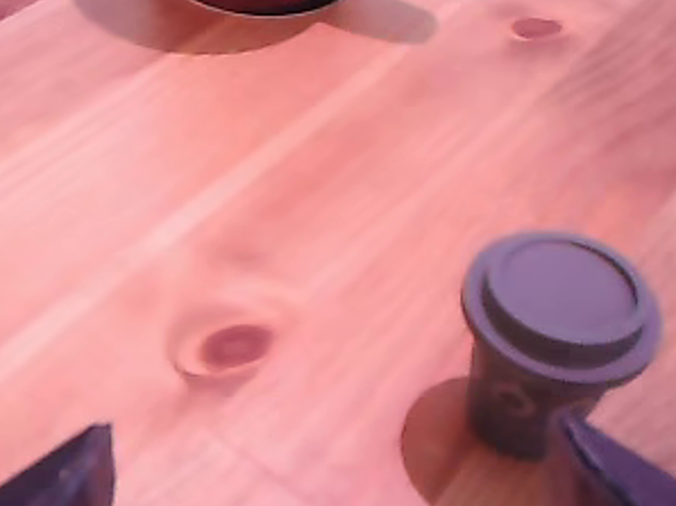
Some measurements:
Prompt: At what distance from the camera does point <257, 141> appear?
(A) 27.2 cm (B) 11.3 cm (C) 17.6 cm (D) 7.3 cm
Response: A

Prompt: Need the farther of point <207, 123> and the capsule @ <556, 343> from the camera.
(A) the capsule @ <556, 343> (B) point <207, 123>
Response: B

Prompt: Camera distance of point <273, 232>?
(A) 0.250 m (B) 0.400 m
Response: A

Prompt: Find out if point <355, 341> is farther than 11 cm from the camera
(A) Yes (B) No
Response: A

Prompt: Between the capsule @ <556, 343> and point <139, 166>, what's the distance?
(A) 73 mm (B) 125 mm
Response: B

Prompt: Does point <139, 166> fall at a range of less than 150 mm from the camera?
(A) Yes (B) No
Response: B

